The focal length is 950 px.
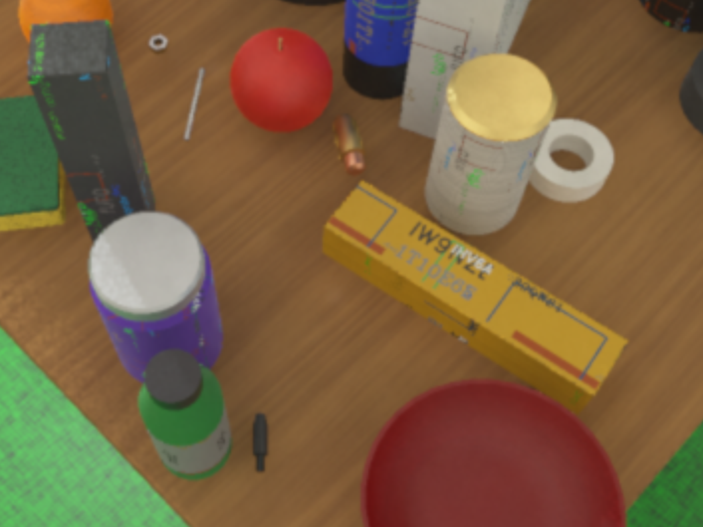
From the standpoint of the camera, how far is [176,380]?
1.607 feet

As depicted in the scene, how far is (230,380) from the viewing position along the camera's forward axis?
0.619 meters

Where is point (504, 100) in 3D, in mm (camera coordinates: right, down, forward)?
(91, -98, 583)

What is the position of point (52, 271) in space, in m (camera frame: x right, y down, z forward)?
(-0.208, 0.006, 0.650)

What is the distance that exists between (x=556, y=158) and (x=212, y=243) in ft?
0.853

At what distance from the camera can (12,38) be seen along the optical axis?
2.442 ft

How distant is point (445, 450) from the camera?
0.599 metres

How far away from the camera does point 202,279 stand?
53.1cm

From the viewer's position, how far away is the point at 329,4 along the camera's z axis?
768mm

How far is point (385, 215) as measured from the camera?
2.096 ft

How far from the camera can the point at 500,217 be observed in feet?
2.166

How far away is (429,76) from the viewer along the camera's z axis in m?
0.658

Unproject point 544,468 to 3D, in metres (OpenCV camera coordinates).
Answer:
(0.118, 0.126, 0.595)

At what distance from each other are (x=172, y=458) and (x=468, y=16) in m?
0.323
